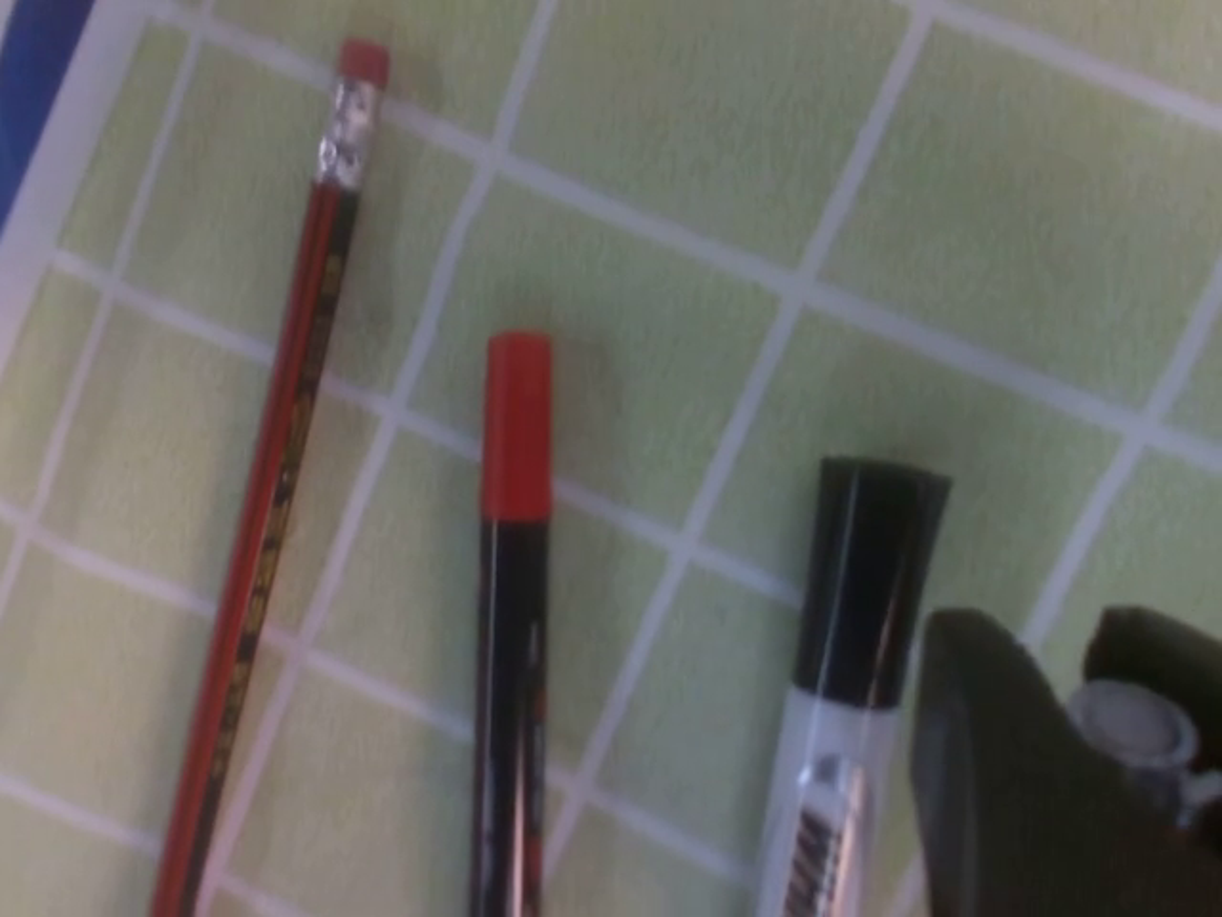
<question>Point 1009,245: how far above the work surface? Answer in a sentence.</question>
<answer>Its height is 0.0 centimeters.</answer>
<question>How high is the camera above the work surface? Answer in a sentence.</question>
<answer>It's 16.5 centimeters up.</answer>
